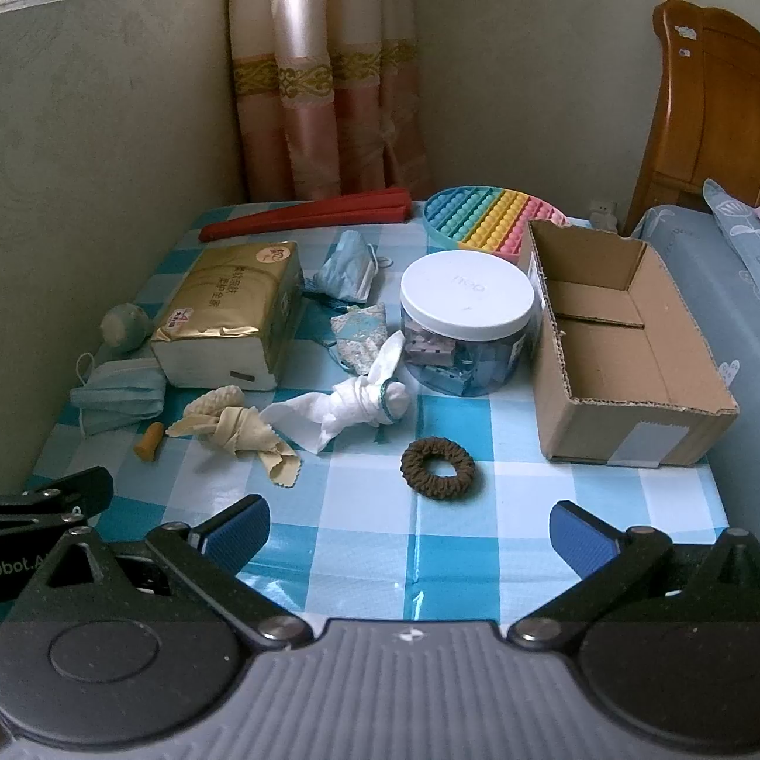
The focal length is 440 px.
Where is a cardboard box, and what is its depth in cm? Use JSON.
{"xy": [629, 386], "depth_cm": 33.4}
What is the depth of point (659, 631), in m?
0.05
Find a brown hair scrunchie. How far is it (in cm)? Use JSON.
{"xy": [437, 486], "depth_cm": 26.3}
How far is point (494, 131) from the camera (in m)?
1.01
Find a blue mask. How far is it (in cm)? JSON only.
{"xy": [125, 391], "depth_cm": 28.4}
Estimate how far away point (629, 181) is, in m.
1.05
